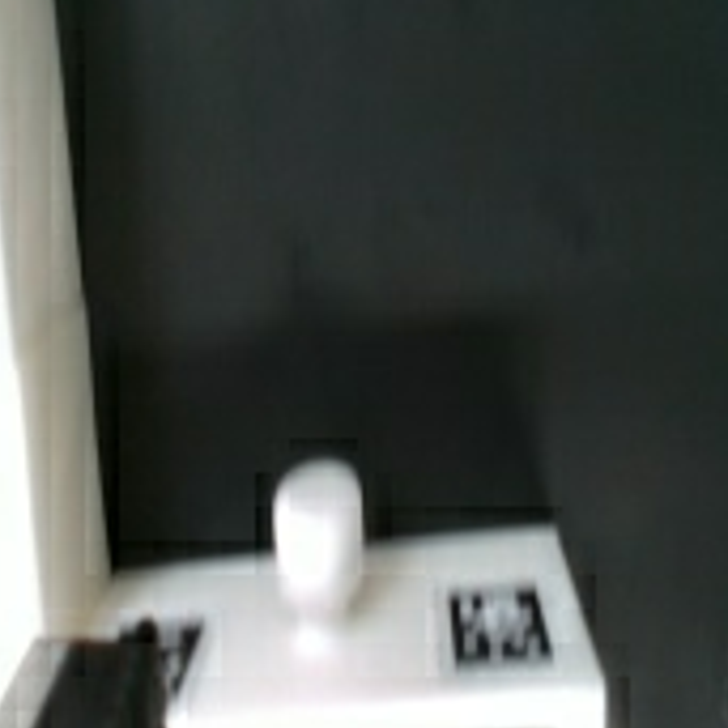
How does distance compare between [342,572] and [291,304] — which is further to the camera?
[291,304]

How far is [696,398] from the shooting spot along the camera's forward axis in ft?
0.527

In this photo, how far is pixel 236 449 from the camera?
0.169 meters

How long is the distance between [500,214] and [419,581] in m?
0.052

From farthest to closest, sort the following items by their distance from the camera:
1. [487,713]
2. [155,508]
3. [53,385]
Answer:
1. [155,508]
2. [53,385]
3. [487,713]

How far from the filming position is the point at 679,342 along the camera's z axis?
0.159 metres

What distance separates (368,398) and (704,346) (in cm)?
8.1

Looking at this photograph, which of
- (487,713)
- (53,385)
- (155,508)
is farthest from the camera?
(155,508)

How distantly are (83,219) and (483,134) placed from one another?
0.095 m

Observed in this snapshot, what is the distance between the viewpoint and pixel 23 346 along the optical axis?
5.51 inches

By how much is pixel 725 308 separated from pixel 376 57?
8.9 centimetres

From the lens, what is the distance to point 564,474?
0.543ft

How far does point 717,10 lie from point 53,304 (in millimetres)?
152

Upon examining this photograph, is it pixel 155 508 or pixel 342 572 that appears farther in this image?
pixel 155 508

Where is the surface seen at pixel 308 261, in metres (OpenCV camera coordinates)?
(-0.013, -0.014, 0.160)

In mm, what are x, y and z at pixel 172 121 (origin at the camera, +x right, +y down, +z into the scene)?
(-44, -32, 157)

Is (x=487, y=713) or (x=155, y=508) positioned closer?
(x=487, y=713)

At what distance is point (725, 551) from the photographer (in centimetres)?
16.6

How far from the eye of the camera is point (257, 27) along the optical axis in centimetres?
15.3

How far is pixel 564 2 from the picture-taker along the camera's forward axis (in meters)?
0.148

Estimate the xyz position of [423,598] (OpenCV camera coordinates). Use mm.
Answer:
(14, 30, 153)

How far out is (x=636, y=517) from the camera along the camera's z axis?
6.54 inches

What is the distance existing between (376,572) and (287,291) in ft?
0.143
